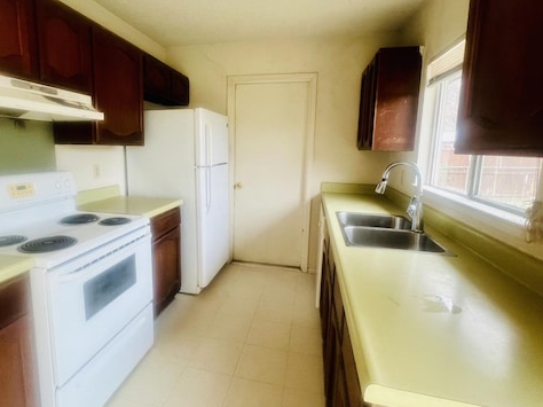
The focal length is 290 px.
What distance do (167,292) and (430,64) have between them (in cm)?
261

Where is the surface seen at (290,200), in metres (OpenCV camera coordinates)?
(0.19, -0.05, 3.21)

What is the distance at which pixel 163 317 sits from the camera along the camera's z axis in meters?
2.33

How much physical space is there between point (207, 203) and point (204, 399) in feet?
4.91

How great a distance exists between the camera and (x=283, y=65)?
294cm

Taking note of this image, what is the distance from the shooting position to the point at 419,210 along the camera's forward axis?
175 cm

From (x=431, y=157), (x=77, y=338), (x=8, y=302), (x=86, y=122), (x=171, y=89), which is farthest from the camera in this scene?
(x=171, y=89)

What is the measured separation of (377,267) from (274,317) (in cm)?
150

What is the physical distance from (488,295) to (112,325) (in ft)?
5.54

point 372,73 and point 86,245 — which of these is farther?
point 372,73

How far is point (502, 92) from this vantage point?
0.79 metres

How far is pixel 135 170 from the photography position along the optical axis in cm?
252

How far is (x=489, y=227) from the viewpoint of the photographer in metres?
1.34

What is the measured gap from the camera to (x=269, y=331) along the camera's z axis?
2.24 meters

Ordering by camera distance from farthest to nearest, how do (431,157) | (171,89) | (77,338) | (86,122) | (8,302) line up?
(171,89), (431,157), (86,122), (77,338), (8,302)

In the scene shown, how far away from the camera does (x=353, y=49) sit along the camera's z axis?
2.84 m

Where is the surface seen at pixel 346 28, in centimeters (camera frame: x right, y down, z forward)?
(67, -161, 263)

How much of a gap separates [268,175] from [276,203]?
0.32 m

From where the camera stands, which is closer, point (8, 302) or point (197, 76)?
point (8, 302)

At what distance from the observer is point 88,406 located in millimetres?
1378

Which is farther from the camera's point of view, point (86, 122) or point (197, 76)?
point (197, 76)

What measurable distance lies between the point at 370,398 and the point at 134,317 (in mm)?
1571

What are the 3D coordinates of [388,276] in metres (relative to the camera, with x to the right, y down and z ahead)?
(0.41, 0.26, 1.09)
